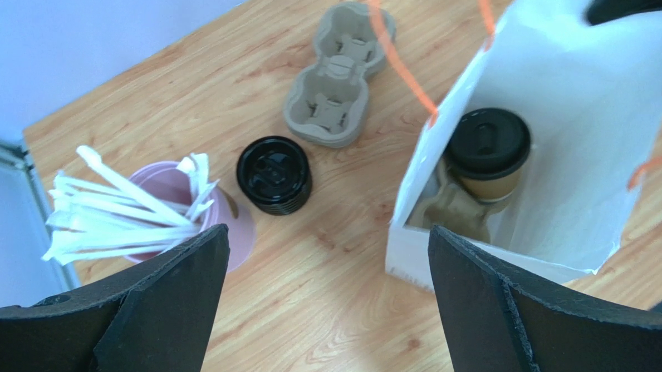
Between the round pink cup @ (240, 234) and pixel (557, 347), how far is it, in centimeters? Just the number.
40.4

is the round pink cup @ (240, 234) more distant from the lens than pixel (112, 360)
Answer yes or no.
yes

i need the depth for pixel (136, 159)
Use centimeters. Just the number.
54.9

